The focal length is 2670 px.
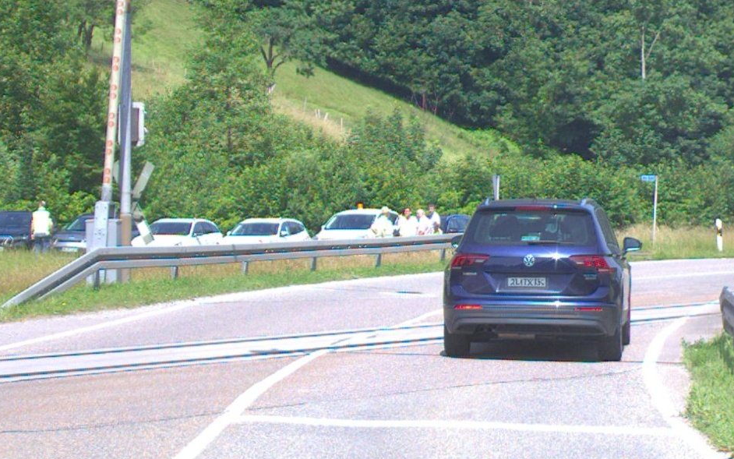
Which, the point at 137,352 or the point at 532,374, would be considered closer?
the point at 532,374

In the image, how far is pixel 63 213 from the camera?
241ft

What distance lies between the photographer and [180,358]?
85.0 feet

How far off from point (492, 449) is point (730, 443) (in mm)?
1890

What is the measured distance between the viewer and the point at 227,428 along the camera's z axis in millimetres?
18397

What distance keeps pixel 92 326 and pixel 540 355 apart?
21.0ft

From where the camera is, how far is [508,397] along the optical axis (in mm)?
21896

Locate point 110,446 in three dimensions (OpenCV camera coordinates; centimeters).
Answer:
(-162, 136, 1690)

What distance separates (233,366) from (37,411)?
5488mm

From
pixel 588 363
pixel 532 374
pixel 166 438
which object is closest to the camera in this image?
pixel 166 438

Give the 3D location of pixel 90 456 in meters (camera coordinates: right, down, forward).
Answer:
(-1.68, 1.37, 16.34)

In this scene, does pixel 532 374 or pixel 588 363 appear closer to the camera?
pixel 532 374

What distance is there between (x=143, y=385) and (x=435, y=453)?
5.93 meters

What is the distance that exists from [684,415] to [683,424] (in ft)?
2.71

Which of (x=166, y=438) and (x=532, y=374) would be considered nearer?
(x=166, y=438)

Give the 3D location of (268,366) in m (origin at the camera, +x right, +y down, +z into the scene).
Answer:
(-0.92, 1.27, 25.03)

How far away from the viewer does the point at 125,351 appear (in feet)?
89.3

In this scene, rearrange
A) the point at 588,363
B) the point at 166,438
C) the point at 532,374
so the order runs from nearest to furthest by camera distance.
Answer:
the point at 166,438 < the point at 532,374 < the point at 588,363

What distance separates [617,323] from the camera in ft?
84.5

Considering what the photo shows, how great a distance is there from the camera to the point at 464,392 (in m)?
22.3

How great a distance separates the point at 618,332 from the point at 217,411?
7070 millimetres

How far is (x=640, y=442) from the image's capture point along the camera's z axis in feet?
59.9

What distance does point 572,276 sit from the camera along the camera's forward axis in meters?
25.8
